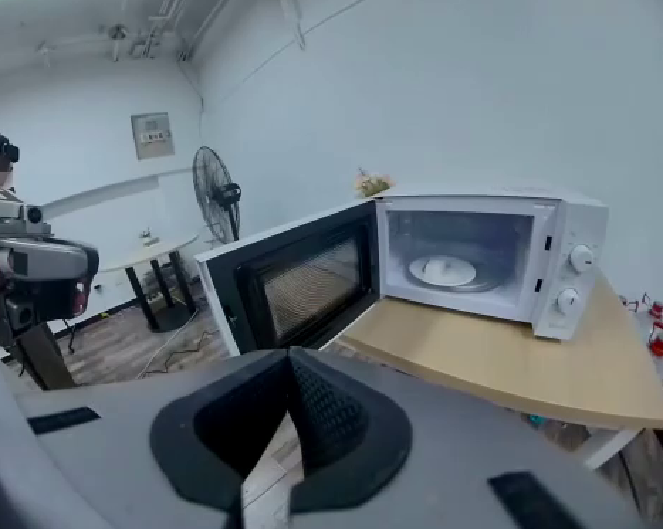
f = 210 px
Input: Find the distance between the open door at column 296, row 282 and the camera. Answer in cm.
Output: 32.5 cm
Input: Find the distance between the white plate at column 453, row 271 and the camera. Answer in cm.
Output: 47.0 cm
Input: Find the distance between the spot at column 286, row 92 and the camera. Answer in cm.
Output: 133.8 cm
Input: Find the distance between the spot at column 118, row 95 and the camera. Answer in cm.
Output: 125.1 cm
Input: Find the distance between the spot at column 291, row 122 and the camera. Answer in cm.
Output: 143.2 cm
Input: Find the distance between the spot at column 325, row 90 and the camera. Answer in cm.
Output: 117.6 cm
